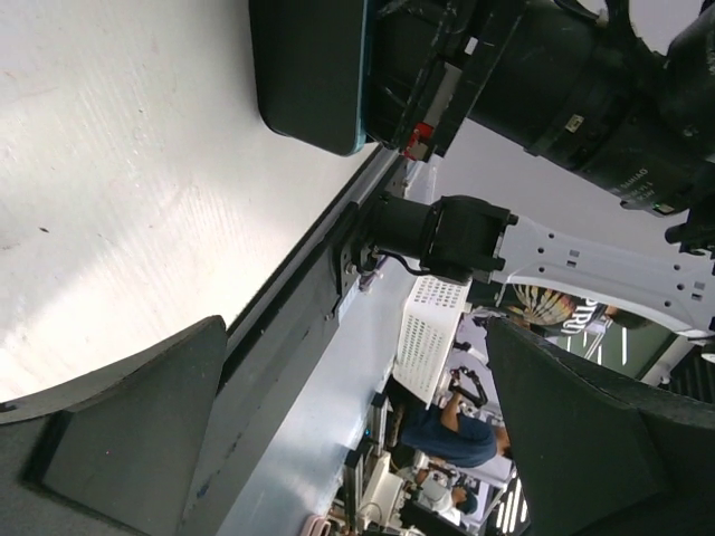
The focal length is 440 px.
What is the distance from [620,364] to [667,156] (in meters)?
5.271

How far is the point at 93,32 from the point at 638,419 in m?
0.190

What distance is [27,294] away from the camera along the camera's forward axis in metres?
0.154

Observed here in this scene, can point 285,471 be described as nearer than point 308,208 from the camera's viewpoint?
No

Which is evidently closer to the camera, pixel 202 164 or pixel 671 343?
pixel 202 164

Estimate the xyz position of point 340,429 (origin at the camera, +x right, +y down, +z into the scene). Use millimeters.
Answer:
(-31, 236, 669)

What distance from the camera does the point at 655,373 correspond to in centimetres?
439.7

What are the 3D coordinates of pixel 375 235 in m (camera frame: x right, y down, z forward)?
(0.017, -0.044, 0.482)

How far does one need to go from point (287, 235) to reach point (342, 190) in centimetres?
10.1

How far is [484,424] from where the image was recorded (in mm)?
2927

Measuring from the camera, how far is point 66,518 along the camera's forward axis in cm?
7.1

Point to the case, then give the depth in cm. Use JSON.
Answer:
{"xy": [307, 67], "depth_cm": 21.5}

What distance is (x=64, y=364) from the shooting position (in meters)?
0.176

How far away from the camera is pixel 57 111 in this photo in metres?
0.145

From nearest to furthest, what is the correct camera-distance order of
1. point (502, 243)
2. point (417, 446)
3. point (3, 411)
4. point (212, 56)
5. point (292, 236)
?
point (3, 411) → point (212, 56) → point (292, 236) → point (502, 243) → point (417, 446)

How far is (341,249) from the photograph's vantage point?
0.420 metres

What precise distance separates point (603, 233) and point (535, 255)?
36.3cm

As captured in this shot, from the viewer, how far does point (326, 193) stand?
378 mm
